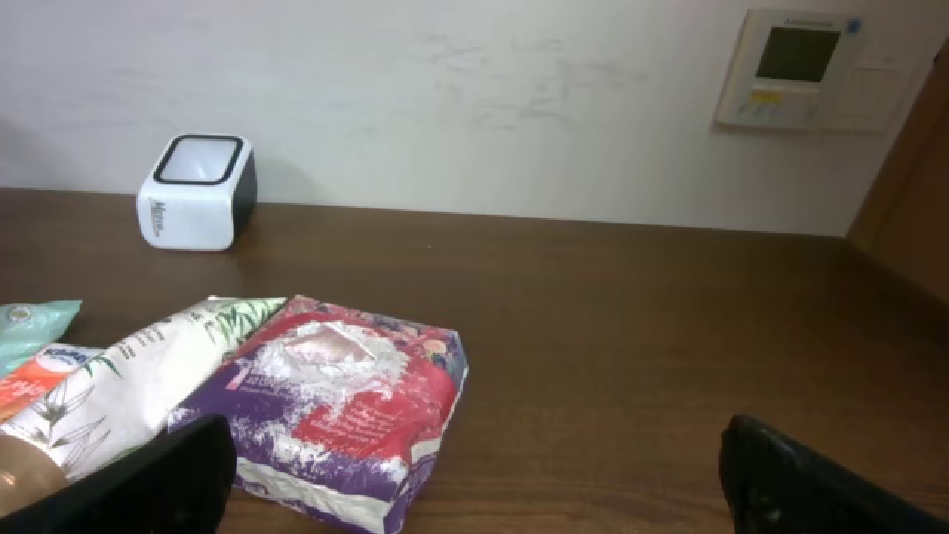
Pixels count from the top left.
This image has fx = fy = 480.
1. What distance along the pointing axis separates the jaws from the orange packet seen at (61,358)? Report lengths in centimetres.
18.2 cm.
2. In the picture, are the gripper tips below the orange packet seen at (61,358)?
Yes.
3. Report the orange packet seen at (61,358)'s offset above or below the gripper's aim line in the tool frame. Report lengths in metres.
Down by 0.112 m.
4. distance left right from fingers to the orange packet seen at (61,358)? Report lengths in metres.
Left by 0.266 m.
